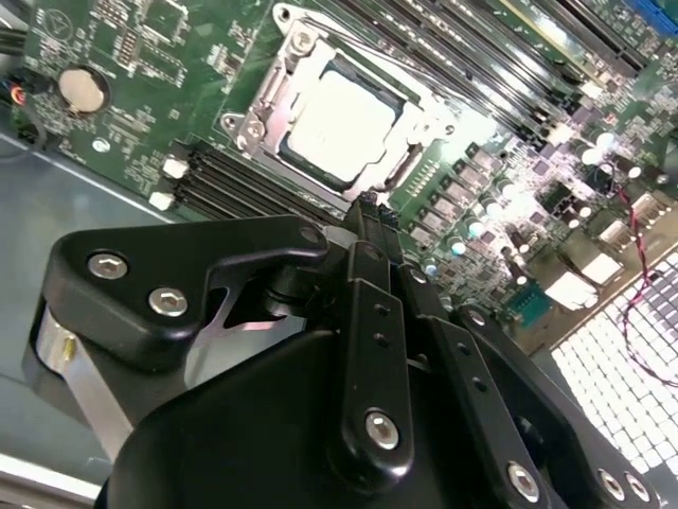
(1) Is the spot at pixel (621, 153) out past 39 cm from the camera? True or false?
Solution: false
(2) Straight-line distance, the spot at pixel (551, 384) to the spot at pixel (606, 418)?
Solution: It comes to 12.4 cm.
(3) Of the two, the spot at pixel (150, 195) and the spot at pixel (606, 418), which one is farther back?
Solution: The spot at pixel (150, 195) is the more distant one.
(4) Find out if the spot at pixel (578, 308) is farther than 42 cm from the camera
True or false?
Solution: false
